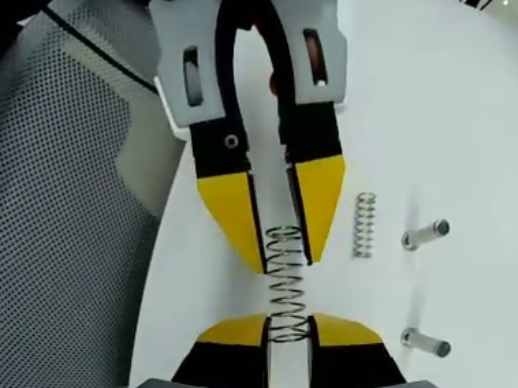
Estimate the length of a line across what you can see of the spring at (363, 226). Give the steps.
Real size ~ 5.5 cm
Edge pixels: (361, 258), (366, 192)
Size in pixels = sqrt((366 - 361)**2 + (258 - 192)**2) = 66 px
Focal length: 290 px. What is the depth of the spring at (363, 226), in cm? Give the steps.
Distance from the camera = focal length * real size / size in pixels = 290 * 5.5 / 66 = 24.2 cm
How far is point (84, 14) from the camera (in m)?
0.157
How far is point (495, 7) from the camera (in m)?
1.345
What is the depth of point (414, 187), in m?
0.240
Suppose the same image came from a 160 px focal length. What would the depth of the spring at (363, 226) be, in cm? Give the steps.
Distance from the camera = focal length * real size / size in pixels = 160 * 5.5 / 66 = 13.3 cm
